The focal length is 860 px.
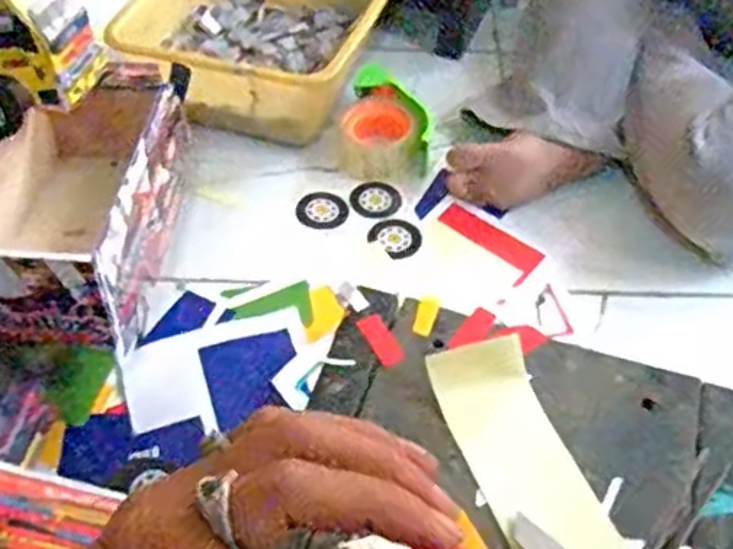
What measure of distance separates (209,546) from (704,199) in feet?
2.537

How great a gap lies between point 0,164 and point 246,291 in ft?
0.864

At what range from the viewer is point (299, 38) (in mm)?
1042

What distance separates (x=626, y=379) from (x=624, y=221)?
0.382 metres

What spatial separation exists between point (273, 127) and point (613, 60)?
1.301 ft

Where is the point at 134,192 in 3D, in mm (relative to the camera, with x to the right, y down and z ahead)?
(-198, -70, 725)

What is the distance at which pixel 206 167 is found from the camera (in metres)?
0.992

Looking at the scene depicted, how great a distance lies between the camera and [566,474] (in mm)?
522

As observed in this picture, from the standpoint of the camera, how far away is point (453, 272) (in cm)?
88.3

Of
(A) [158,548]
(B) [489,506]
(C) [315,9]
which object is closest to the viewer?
(A) [158,548]

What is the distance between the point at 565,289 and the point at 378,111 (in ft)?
0.968

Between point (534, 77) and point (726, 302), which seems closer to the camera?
point (726, 302)

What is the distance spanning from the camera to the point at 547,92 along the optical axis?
980mm

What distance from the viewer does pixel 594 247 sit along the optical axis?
902 mm

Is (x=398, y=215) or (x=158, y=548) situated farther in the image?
(x=398, y=215)

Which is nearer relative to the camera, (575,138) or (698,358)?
(698,358)

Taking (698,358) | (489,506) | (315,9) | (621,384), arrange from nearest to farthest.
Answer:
1. (489,506)
2. (621,384)
3. (698,358)
4. (315,9)

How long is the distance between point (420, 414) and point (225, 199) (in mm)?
496

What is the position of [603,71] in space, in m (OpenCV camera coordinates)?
(0.270, -0.231, 0.978)

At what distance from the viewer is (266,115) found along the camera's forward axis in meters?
0.950

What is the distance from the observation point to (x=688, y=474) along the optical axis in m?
0.529

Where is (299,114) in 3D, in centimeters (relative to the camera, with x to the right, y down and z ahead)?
(-7.6, -18.2, 96.6)

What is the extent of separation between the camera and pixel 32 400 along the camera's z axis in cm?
68.9
